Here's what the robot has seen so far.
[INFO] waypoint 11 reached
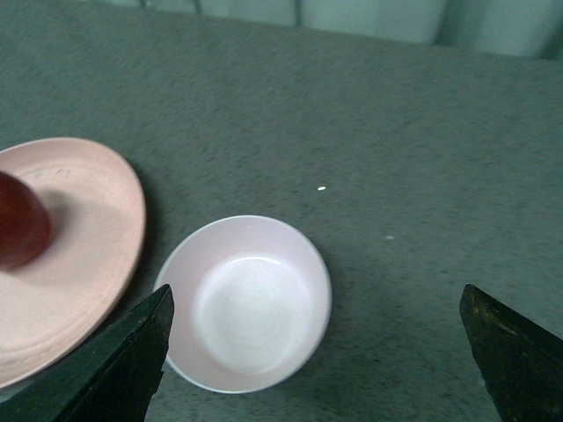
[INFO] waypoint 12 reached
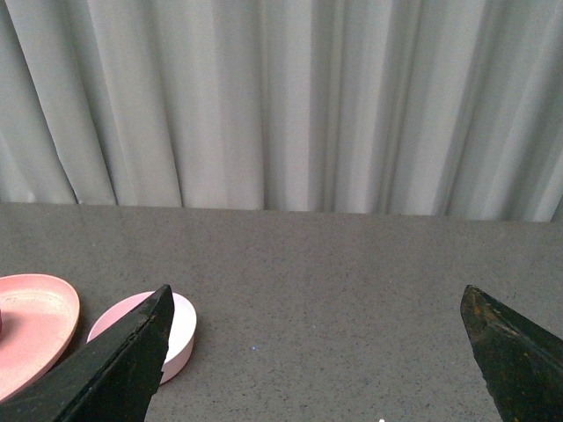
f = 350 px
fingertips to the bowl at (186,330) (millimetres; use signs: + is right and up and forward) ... [-126, -267, 224]
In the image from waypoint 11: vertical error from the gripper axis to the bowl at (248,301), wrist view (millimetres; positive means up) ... -125
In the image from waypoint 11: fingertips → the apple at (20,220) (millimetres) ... 279
